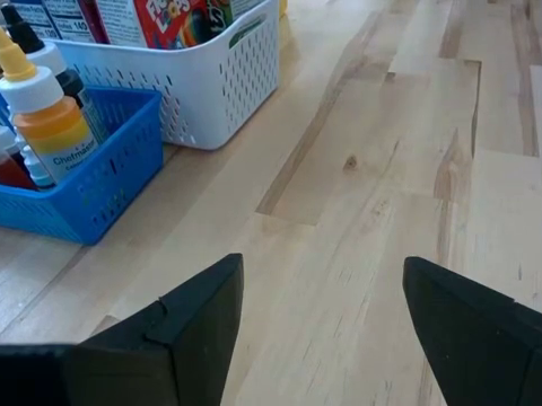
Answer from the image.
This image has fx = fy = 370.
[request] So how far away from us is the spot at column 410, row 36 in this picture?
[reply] 42.3 centimetres.
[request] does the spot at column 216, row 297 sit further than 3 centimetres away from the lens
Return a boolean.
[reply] True
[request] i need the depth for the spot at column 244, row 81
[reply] It's about 29.6 centimetres away.
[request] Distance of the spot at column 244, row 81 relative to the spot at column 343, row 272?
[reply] Approximately 17.6 centimetres.
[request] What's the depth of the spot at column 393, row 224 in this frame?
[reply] About 22.3 centimetres from the camera.
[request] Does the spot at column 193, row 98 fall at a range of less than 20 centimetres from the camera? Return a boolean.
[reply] False
